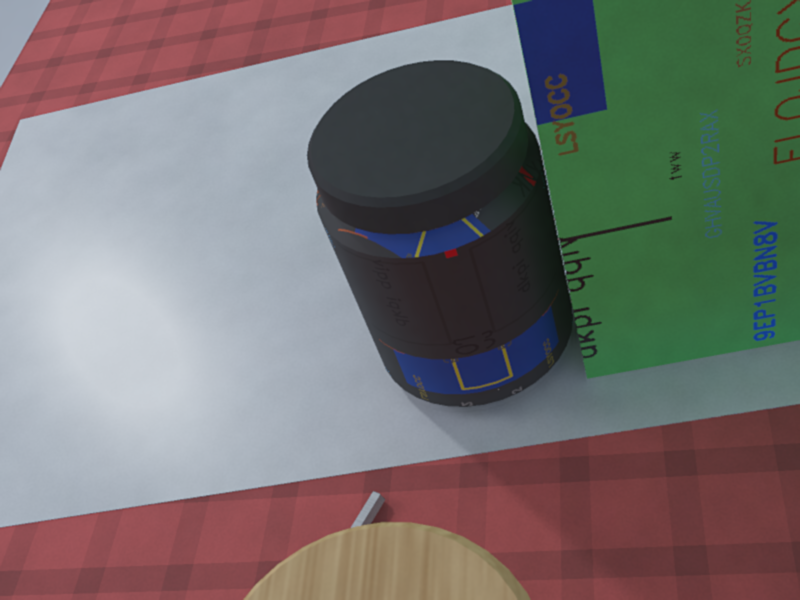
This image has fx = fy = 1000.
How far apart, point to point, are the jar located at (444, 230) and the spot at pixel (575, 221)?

39 mm

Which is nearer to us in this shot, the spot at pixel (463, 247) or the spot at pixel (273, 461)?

the spot at pixel (463, 247)

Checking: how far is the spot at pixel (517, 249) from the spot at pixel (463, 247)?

21 mm

